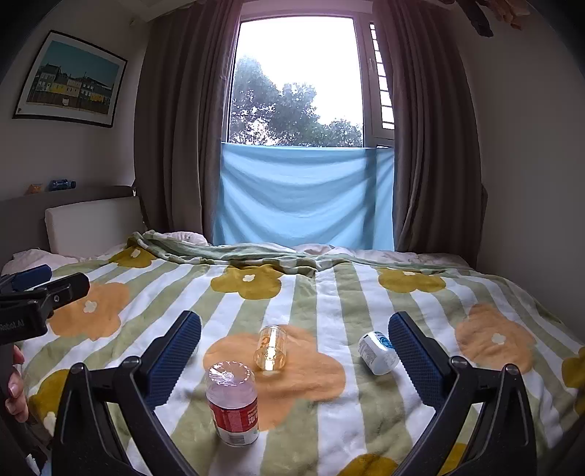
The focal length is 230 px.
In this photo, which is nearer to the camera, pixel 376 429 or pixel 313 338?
pixel 376 429

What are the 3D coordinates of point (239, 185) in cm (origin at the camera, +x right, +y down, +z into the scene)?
(-30.9, -38.2, 125.8)

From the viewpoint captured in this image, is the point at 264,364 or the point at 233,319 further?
the point at 233,319

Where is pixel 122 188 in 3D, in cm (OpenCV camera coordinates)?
(-98.5, -35.9, 99.4)

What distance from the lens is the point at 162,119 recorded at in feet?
3.289

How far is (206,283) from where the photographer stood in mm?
695

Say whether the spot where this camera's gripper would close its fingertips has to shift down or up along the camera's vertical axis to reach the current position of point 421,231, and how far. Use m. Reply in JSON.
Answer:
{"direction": "up", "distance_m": 0.139}

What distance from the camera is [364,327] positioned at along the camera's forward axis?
50.2cm

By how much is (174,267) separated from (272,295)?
42.1 centimetres

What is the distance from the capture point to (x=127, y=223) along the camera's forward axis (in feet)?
3.249

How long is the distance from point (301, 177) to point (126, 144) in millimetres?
1146

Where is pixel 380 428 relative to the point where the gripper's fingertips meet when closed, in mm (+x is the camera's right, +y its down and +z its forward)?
(127, 221, 103)

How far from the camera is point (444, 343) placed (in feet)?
1.267

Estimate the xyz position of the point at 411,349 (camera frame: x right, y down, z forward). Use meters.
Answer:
(0.055, 0.045, 0.086)

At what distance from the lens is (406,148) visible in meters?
0.977

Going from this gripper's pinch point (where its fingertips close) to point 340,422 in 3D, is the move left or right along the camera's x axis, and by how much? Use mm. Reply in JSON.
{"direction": "right", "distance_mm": 70}

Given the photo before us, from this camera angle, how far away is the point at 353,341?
0.459 meters

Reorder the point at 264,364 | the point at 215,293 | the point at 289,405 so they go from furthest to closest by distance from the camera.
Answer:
1. the point at 215,293
2. the point at 264,364
3. the point at 289,405

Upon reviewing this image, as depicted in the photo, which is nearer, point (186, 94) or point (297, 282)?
point (297, 282)

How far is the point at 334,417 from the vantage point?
0.263 m

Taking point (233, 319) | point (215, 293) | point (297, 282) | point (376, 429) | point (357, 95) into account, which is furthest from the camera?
point (357, 95)

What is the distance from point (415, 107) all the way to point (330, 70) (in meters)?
0.592

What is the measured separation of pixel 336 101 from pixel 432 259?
1056 mm

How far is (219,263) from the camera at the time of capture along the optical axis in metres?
0.859

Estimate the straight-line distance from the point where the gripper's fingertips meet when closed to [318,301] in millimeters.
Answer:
513

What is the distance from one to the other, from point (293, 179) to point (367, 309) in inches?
35.35
